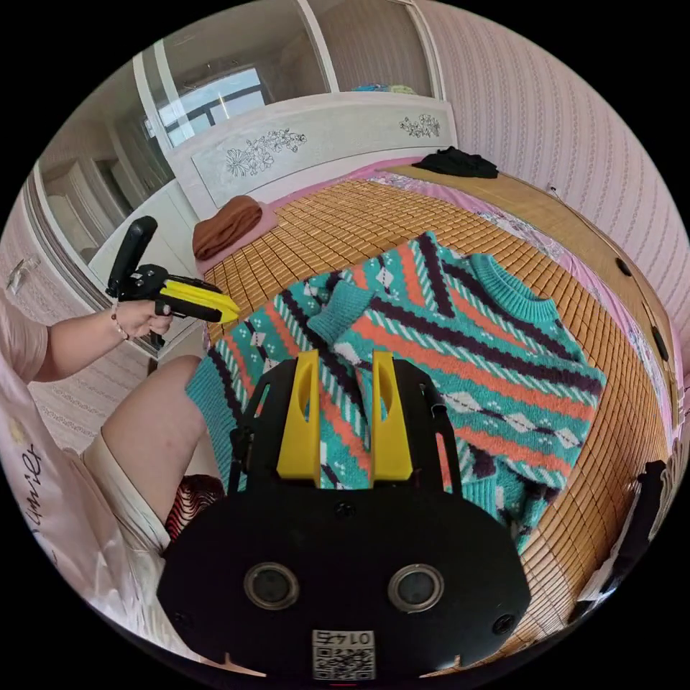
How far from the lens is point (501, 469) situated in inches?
6.91

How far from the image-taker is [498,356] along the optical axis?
0.253 m

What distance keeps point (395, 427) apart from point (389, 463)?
0.050 feet

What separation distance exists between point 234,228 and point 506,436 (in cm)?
83.2

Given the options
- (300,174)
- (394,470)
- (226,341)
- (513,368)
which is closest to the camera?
(394,470)

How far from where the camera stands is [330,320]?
32.6 cm

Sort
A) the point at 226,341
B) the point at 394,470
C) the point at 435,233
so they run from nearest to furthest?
the point at 394,470, the point at 226,341, the point at 435,233

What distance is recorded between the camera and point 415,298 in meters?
0.333

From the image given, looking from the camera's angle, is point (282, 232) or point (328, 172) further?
point (328, 172)

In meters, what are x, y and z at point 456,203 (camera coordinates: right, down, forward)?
(0.414, -0.555, 0.568)

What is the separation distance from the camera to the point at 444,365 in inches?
10.33

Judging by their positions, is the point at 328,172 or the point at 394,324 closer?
the point at 394,324

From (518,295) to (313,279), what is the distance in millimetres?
385

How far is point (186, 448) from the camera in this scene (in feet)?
1.022

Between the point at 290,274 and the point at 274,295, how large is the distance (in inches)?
3.00

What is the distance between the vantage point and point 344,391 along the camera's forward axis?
0.887 ft

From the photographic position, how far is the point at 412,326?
0.298 m

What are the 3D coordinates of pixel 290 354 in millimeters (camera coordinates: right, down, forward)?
(-91, 5, 319)

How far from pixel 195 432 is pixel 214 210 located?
106.8 centimetres

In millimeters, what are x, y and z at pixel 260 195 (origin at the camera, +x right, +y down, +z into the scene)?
(-457, -831, 835)

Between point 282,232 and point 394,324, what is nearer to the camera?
point 394,324

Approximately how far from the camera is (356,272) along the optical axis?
0.369 meters

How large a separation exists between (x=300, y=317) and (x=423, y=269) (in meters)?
0.251
